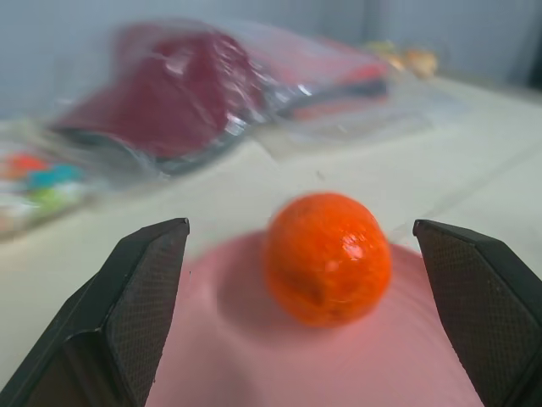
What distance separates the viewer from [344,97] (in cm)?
43.1

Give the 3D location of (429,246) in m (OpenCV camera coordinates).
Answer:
(0.046, 0.012, 0.097)

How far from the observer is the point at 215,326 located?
0.189 m

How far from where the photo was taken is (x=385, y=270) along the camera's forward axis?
167mm

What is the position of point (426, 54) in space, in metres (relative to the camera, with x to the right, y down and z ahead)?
(0.307, -0.297, 0.653)

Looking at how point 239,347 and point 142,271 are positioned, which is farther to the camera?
point 239,347

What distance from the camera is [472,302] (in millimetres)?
74

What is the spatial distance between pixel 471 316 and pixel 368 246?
0.087 meters

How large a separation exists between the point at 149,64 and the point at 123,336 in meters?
0.308

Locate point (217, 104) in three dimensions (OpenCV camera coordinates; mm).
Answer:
(-54, -100, 334)

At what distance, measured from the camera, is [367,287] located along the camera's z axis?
15.7 centimetres

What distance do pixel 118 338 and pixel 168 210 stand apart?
9.20 inches

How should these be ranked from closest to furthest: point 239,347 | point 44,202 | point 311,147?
point 239,347 → point 44,202 → point 311,147

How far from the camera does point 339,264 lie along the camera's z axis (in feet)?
0.505

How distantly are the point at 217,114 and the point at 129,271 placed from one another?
28.6 centimetres

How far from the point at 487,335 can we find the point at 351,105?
405mm

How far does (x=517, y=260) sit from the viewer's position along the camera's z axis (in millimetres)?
71

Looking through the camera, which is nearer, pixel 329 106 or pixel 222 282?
pixel 222 282

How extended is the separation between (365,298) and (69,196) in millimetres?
226

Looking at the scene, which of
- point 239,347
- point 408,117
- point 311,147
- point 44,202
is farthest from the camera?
point 408,117

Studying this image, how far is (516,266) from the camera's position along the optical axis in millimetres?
69

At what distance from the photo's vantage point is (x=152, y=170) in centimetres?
30.9

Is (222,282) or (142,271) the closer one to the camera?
(142,271)
